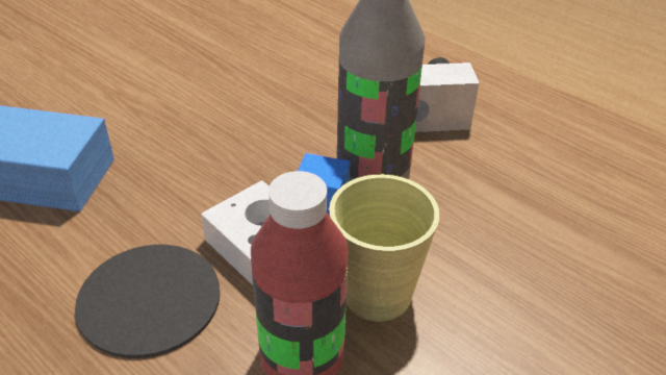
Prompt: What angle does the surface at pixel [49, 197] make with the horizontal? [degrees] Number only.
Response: 90

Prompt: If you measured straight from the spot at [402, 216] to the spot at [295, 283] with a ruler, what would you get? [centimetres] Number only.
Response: 13.0

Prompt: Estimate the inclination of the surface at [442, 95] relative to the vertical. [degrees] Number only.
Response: 0

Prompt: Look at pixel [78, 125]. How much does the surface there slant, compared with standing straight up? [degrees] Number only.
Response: 90

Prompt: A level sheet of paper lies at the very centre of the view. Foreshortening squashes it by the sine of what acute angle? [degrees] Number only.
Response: 42

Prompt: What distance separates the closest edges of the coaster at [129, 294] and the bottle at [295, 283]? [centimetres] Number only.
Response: 4.0

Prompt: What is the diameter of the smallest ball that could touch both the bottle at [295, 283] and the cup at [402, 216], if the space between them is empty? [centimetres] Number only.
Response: 1.1

